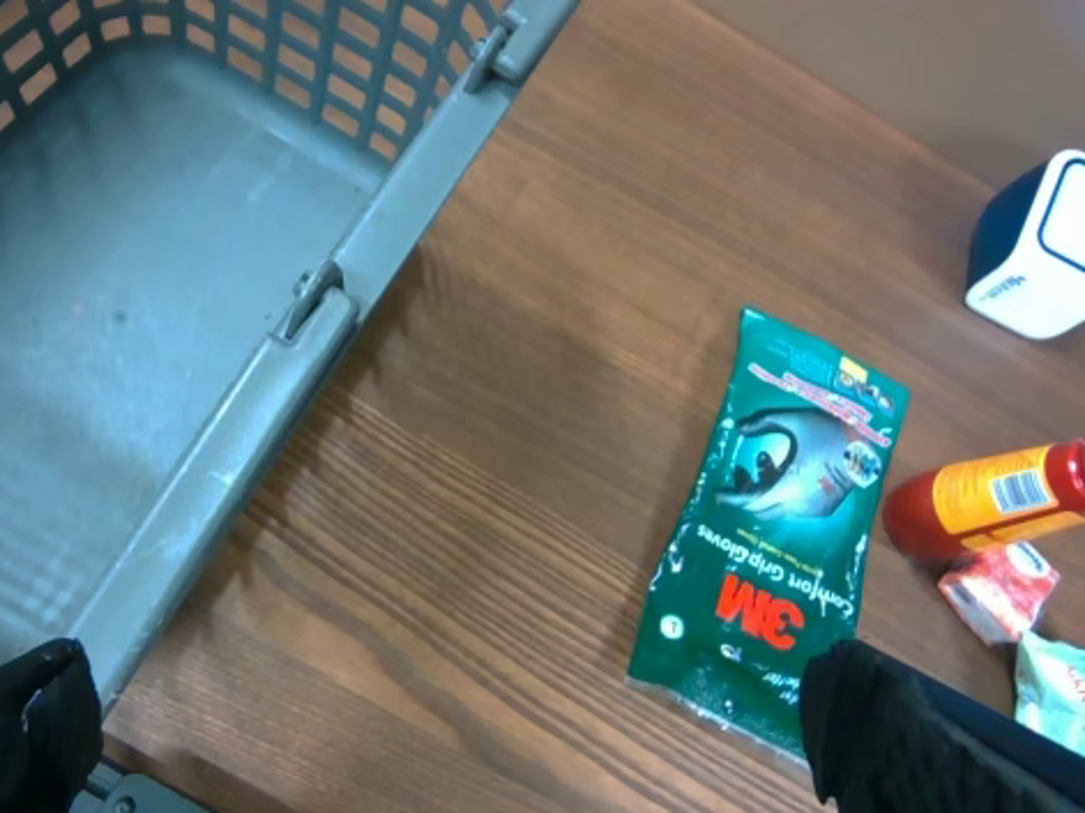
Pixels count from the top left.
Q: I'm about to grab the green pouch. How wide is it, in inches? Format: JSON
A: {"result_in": 5.0}
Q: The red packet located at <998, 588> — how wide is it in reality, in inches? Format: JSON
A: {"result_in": 2.8}
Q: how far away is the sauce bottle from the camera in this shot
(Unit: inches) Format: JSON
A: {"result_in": 17.7}
